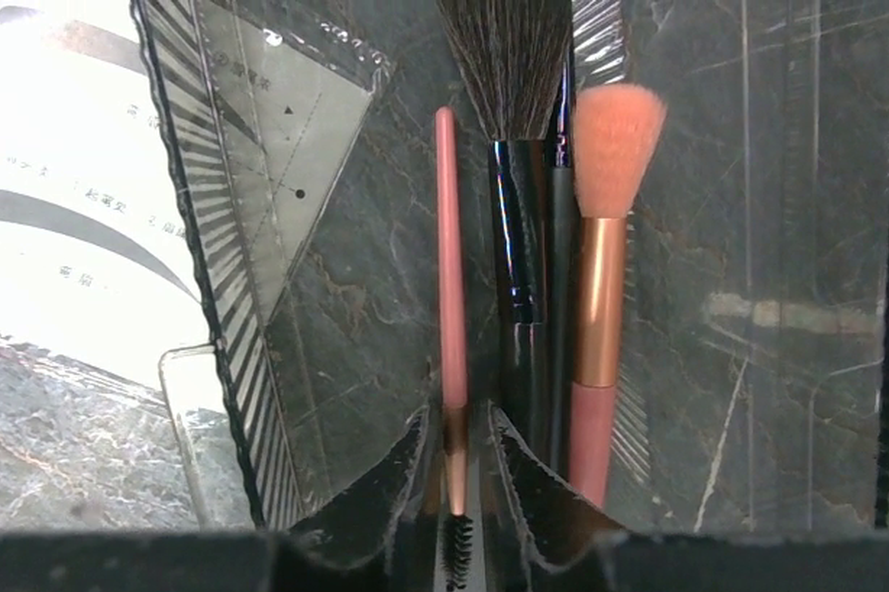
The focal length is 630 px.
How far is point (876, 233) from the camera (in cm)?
17.7
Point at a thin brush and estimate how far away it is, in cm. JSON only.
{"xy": [458, 524], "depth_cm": 15.8}
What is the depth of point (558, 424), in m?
0.15
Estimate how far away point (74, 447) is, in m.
0.14
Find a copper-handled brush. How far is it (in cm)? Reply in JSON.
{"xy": [620, 109], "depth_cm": 13.3}
